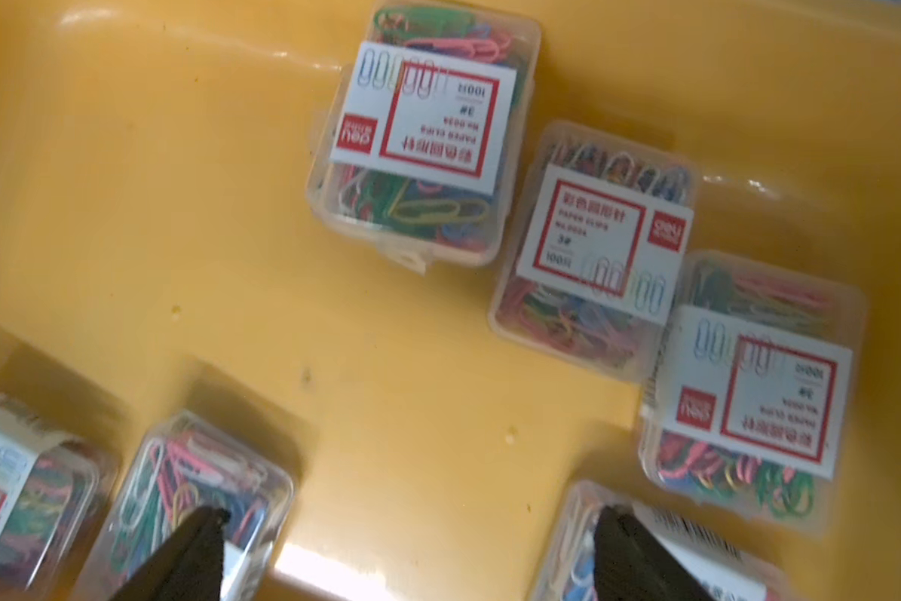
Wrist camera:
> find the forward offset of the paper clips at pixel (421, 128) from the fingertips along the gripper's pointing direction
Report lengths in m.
0.08 meters.
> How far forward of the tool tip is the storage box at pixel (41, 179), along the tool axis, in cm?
13 centimeters.
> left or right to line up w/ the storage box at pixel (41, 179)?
Left.
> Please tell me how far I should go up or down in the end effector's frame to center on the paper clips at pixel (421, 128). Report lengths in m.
0.05 meters up.
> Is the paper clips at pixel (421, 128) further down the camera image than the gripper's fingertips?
No.
